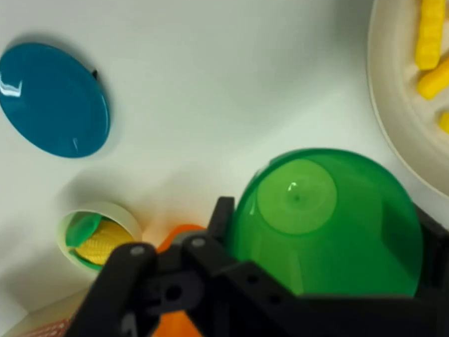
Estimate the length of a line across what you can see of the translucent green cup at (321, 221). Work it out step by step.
Actual span ≈ 6.9 cm
Edges: (233, 220), (418, 223)
Apparent span = sqrt((418 - 233)^2 + (223 - 220)^2) = 185 px
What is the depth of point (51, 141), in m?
0.319
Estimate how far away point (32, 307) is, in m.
0.472
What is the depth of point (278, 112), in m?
0.275
